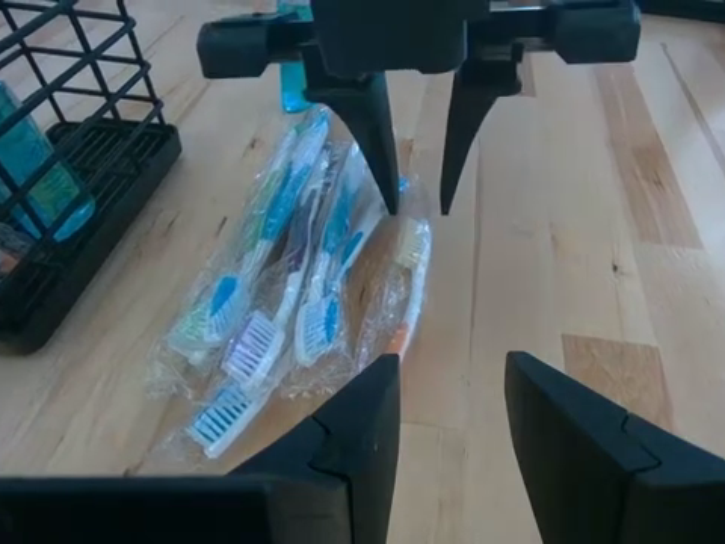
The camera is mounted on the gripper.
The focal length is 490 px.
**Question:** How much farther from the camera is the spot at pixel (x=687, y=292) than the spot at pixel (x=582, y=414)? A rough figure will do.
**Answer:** About 0.17 m

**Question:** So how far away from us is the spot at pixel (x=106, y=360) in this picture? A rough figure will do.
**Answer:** About 0.22 m

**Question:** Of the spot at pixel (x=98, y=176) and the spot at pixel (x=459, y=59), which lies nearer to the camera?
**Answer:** The spot at pixel (x=459, y=59)

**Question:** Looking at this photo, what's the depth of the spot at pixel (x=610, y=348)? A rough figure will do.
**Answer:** About 0.22 m

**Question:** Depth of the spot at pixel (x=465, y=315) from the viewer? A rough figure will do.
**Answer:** About 0.23 m

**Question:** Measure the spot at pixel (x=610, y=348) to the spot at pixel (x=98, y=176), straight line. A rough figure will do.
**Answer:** About 0.26 m

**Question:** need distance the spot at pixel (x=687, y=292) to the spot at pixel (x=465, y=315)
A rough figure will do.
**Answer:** About 0.12 m

